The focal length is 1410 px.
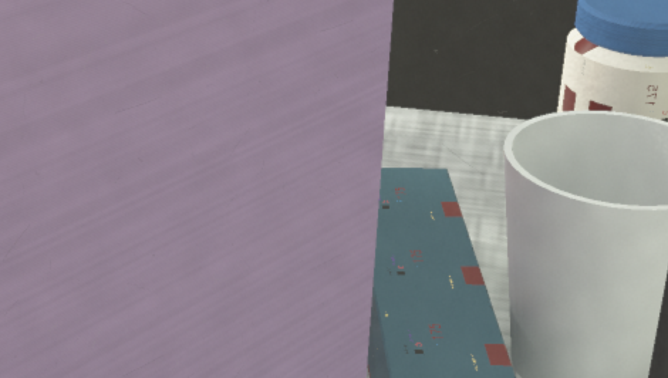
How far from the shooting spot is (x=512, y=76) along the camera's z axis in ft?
3.781

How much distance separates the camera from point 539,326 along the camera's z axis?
0.550 m

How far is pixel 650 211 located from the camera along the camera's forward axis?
1.657 ft

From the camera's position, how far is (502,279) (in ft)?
2.108

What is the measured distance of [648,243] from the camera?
0.513 metres

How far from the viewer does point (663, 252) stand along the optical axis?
0.517 metres

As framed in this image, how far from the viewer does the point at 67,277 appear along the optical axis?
315mm
